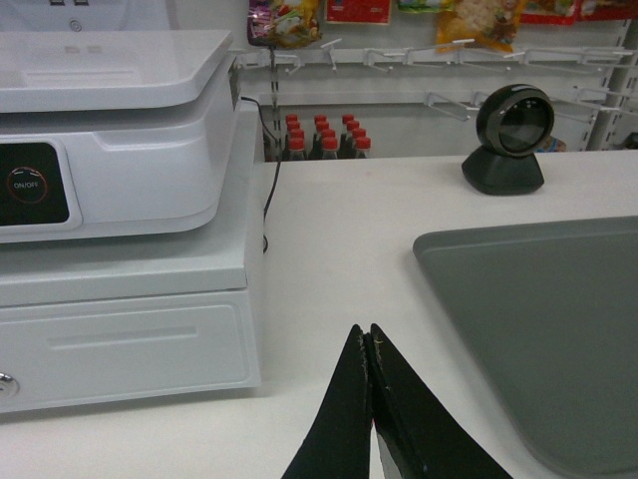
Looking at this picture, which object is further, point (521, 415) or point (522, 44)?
point (522, 44)

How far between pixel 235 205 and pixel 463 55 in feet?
3.111

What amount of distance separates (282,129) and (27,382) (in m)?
0.934

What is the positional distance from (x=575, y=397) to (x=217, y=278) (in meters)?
0.247

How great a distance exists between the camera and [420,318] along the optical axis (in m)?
0.341

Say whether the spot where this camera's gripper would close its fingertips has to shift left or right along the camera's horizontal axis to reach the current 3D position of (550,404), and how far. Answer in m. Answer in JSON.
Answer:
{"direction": "right", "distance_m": 0.140}

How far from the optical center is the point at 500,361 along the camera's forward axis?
0.295 m

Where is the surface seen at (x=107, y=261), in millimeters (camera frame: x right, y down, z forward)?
(-117, 9, 215)

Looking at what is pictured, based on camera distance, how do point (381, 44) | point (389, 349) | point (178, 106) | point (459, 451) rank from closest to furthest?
point (459, 451) < point (389, 349) < point (178, 106) < point (381, 44)

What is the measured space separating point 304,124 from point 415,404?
3.496 feet

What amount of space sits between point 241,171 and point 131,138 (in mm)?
138

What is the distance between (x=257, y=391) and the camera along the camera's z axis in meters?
0.277

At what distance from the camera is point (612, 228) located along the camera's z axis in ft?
1.481

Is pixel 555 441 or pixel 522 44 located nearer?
pixel 555 441

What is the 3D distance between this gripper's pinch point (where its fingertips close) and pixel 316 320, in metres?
0.244

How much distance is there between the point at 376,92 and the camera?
3.451 feet

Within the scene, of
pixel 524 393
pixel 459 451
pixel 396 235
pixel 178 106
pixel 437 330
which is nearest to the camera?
pixel 459 451

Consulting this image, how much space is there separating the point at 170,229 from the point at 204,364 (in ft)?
0.298

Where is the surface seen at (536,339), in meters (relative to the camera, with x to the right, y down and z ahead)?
(0.166, 0.074, 0.313)

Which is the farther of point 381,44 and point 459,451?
point 381,44

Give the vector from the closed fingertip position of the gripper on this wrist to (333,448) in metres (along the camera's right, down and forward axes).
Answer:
(-0.007, 0.010, -0.037)

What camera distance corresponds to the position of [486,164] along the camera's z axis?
54.8cm

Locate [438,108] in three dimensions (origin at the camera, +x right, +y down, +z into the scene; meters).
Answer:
(0.303, -0.372, 1.085)

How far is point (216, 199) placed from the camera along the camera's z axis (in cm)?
22.2

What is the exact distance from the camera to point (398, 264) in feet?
1.343

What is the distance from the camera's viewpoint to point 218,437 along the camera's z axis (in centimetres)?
24.8

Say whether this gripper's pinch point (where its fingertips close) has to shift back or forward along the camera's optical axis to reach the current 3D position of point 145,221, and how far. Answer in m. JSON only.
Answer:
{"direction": "forward", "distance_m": 0.102}
